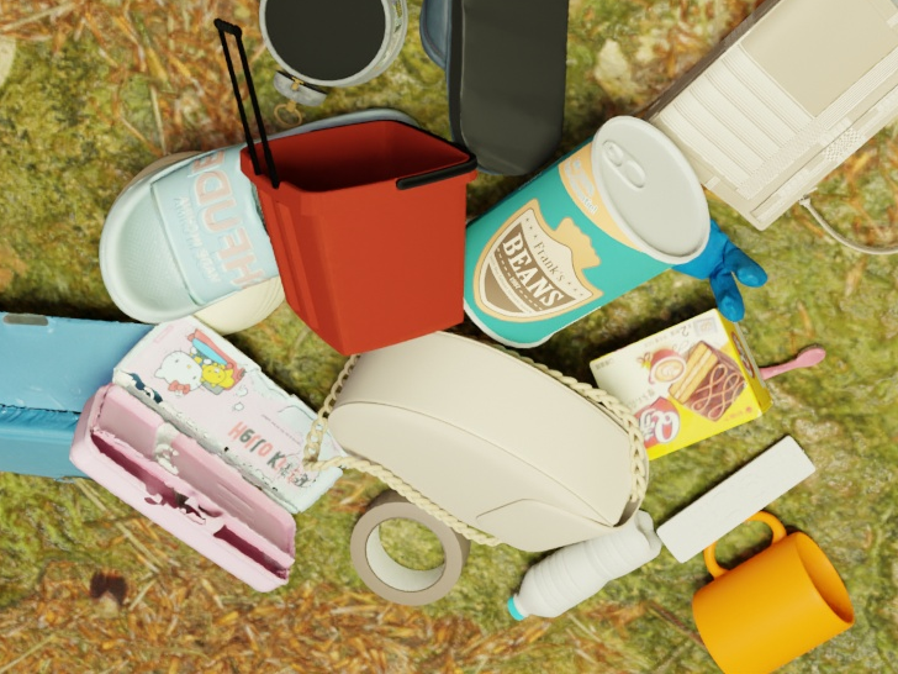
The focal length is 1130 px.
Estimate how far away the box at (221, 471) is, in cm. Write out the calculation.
Endpoints: (84, 405), (294, 554)
Actual size ≈ 19.2 cm
Size in pixels = √((294 - 84)² + (554 - 405)²) = 257 px
Distance = focal length · actual size / size in pixels = 1130 · 19.2 / 257 = 84.4 cm
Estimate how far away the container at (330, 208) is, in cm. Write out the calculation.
Endpoints: (239, 27), (336, 350)
Actual size ≈ 21.2 cm
Size in pixels = √((336 - 239)² + (350 - 27)²) = 337 px
Distance = focal length · actual size / size in pixels = 1130 · 21.2 / 337 = 71.1 cm
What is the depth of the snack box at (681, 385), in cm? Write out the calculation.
Endpoints: (597, 386), (737, 326)
Actual size ≈ 11.1 cm
Size in pixels = √((737 - 597)² + (386 - 326)²) = 152 px
Distance = focal length · actual size / size in pixels = 1130 · 11.1 / 152 = 82.5 cm
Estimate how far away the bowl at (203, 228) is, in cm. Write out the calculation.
Endpoints: (222, 148), (222, 334)
Actual size ≈ 14.2 cm
Size in pixels = 334 - 148 = 186 px
Distance = focal length · actual size / size in pixels = 1130 · 14.2 / 186 = 86.3 cm
